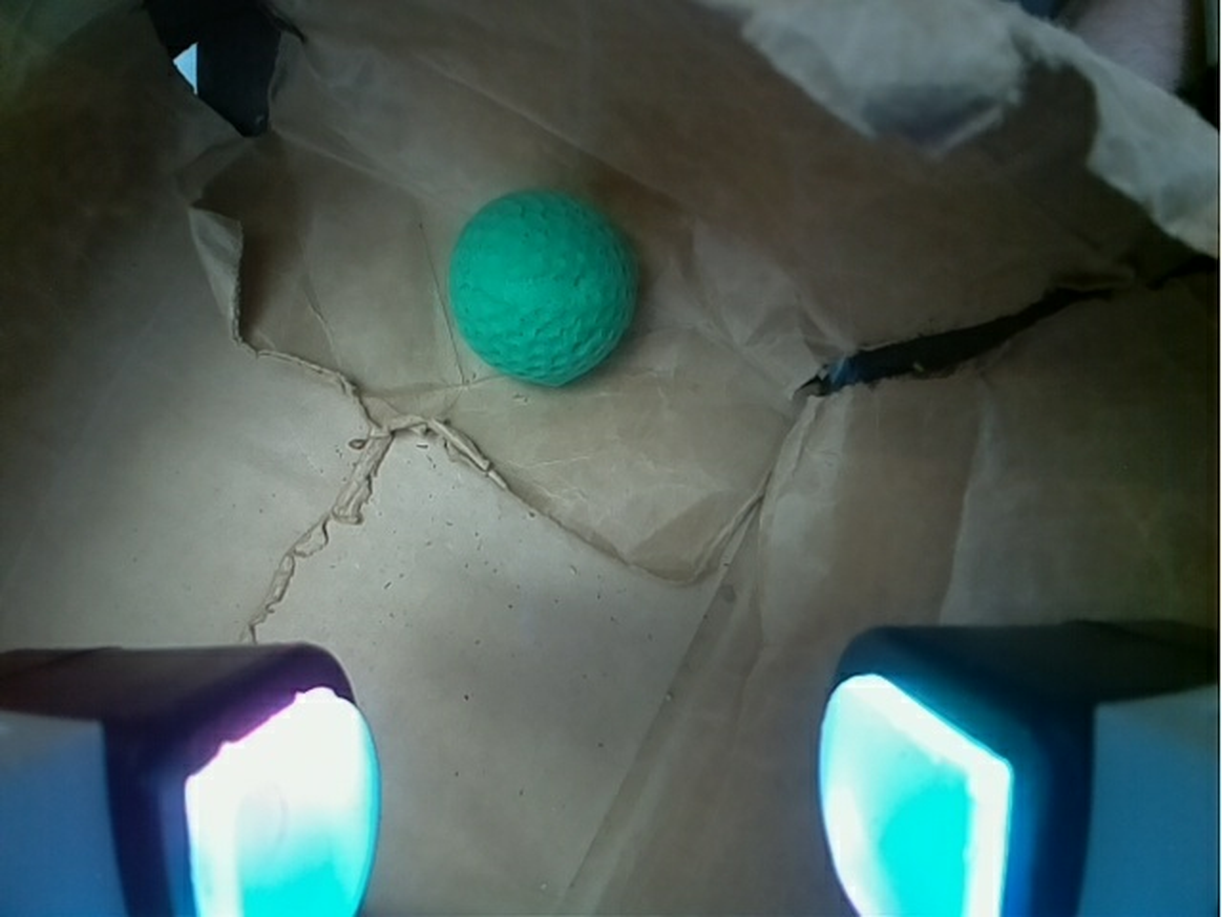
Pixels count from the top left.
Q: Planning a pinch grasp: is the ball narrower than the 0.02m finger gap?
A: No
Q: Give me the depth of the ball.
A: Approximately 0.121m
